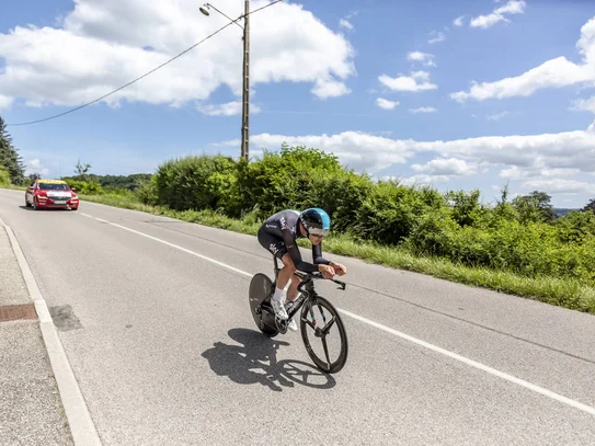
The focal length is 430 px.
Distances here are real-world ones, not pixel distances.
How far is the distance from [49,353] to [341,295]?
4.17 meters

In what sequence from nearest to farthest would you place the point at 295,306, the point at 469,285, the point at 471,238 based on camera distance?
the point at 295,306
the point at 469,285
the point at 471,238

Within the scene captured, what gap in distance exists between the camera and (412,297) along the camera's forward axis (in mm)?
6922

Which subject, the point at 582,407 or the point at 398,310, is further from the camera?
the point at 398,310

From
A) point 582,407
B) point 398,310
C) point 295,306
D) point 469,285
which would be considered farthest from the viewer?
point 469,285

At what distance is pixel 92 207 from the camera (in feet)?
87.2

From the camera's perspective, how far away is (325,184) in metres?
15.6

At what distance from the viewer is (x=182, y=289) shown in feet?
23.3

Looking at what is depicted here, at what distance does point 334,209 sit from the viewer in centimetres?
1502

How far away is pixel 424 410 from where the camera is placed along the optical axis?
336 centimetres

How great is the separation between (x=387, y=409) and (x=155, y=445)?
173cm

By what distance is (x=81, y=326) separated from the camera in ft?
17.1

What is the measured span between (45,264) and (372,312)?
6.73m

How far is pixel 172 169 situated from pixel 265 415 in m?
25.5

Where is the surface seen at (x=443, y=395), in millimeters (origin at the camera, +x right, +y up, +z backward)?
(1229, -1450, -3623)

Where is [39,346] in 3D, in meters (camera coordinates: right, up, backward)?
(-2.63, -1.27, -4.42)

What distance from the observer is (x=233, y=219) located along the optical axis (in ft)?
63.4

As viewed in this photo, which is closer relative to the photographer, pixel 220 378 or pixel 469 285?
pixel 220 378

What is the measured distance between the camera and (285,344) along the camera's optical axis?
4.85 meters

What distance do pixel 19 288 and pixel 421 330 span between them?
5.98 m

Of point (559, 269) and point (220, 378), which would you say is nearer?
point (220, 378)

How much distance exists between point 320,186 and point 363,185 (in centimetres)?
225

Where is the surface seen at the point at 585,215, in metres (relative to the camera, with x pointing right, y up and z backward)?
(7.87, 0.21, -11.71)
